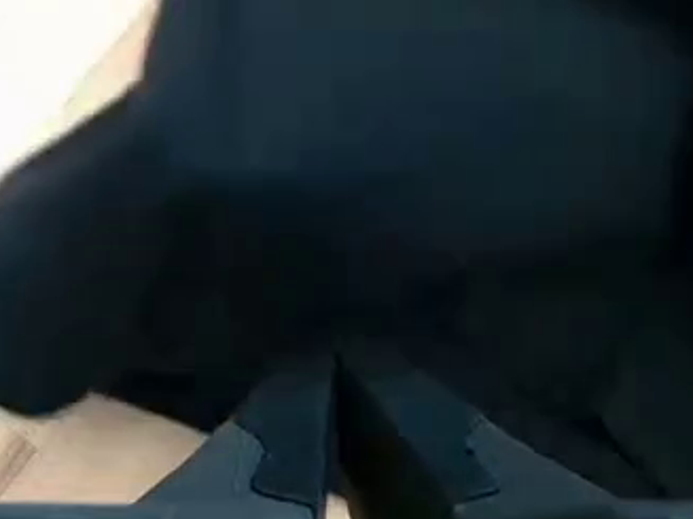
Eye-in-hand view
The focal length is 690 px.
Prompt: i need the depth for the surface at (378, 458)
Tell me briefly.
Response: Maybe 3.1 in.

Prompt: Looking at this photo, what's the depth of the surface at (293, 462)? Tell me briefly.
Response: 2.5 in from the camera.

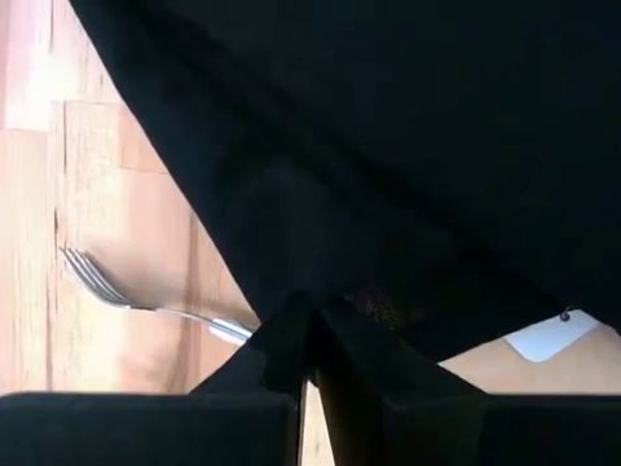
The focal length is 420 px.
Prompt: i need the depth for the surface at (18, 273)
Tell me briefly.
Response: Maybe 8.3 in.

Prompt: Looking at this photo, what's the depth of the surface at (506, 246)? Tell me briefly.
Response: 5.4 in from the camera.

